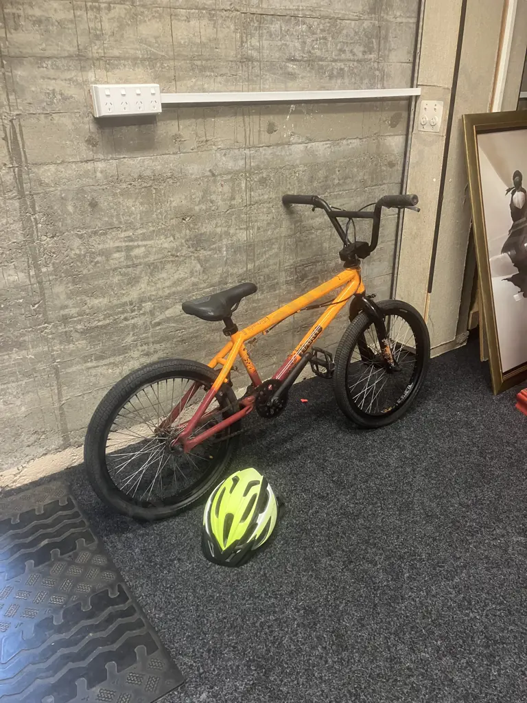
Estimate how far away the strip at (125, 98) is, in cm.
167.7
